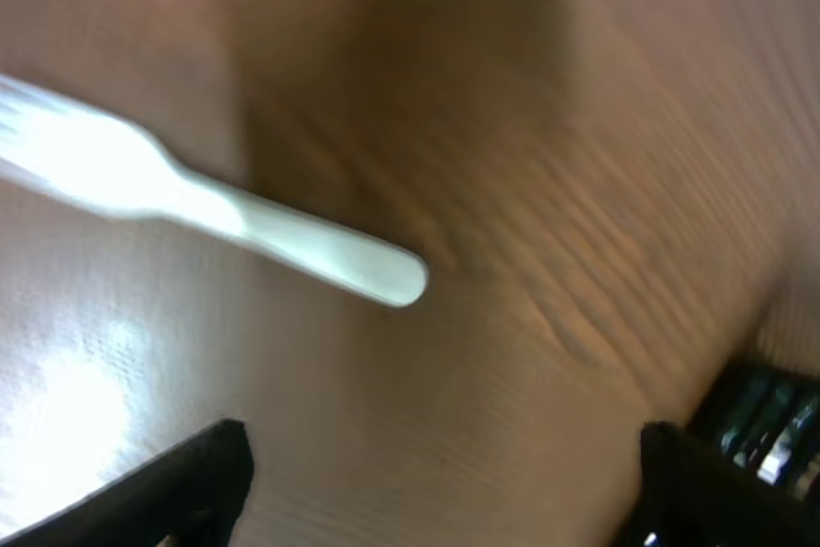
<question>In your own frame, how far and which ways do you need to move to touch the fork?</question>
<answer>left: 130 millimeters / up: 42 millimeters / forward: 91 millimeters</answer>
